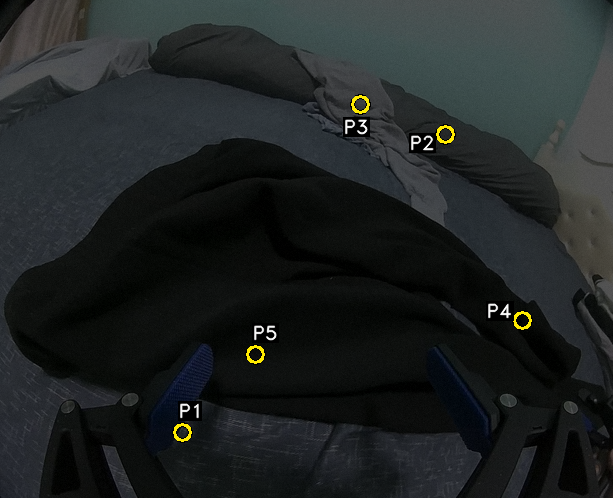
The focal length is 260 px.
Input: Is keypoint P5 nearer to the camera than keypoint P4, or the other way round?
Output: keypoint P5
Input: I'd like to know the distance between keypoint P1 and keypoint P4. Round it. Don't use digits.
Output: forty-three centimetres
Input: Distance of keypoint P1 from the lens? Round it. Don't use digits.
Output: twelve centimetres
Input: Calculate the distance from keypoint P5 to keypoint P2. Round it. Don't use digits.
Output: ninety-four centimetres
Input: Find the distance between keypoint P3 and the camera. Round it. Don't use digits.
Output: sixty-seven centimetres
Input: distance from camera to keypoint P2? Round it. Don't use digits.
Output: seventy-seven centimetres
